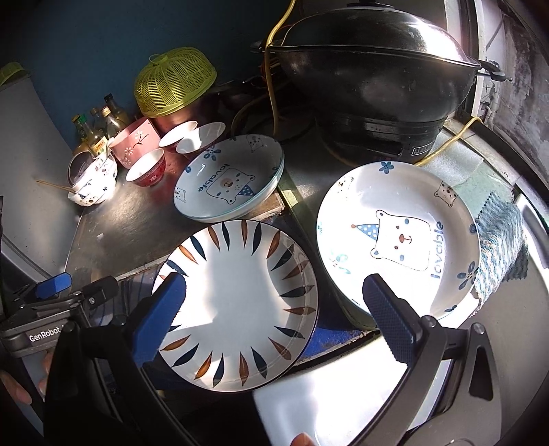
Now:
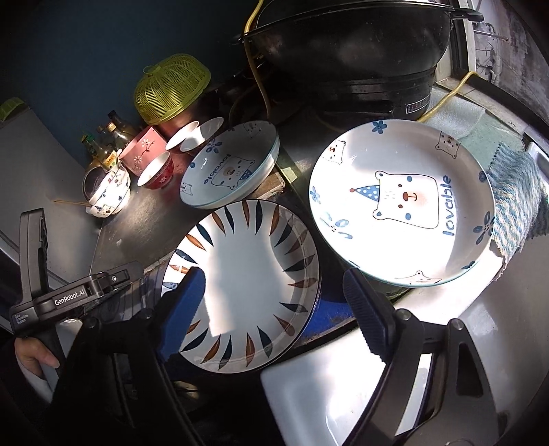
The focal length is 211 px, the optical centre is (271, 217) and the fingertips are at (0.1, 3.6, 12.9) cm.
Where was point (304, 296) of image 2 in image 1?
[304, 322]
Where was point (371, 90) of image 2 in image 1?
[385, 130]
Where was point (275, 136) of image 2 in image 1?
[280, 157]
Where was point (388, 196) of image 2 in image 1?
[386, 236]
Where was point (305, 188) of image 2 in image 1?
[308, 217]
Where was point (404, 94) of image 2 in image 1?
[415, 138]
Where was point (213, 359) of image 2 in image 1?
[205, 376]
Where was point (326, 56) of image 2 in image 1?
[350, 89]
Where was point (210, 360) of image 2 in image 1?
[203, 377]
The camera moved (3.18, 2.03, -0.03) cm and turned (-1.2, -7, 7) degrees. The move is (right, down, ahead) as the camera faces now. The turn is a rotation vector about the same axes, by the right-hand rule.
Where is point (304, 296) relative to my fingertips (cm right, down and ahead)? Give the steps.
Match in image 1: (304, 322)
Lens distortion: noticeable, but triangulation still works here
With the camera's turn undone = (304, 322) rotated by (1.2, 7, -7) degrees = (343, 313)
Parallax in x = 343 - 304 = 39 px
Pixels from centre = 343 - 271 = 72 px
Depth = (focal length * move right - pixels from centre * move ahead) / parallax = (211 * 3.18 - 72 * (-0.03)) / 39 = (670.98 - (-2.16)) / 39 = 673.14 / 39 = 17.3 cm
Right of the camera: about 2.9 cm
Down from the camera: about 6.8 cm
From the fingertips = (right, down, depth) - fingertips = (2.9, 6.8, 17.3) - (0.1, 3.6, 12.9) = (2.8, 3.2, 4.4) cm
Between the fingers? no
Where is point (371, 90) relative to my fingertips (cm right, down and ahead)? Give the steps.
Match in image 1: (385, 130)
Lens distortion: noticeable, but triangulation still works here
With the camera's turn undone = (385, 130) rotated by (1.2, 7, -7) degrees = (409, 102)
Parallax in x = 409 - 371 = 38 px
Pixels from centre = 409 - 271 = 138 px
Depth = (focal length * move right - pixels from centre * move ahead) / parallax = (211 * 3.18 - 138 * (-0.03)) / 38 = (670.98 - (-4.14)) / 38 = 675.12 / 38 = 17.8 cm
Right of the camera: about 10.7 cm
Down from the camera: about -13.7 cm
From the fingertips = (right, down, depth) - fingertips = (10.7, -13.7, 17.8) - (0.1, 3.6, 12.9) = (10.6, -17.3, 4.9) cm
Between the fingers? no
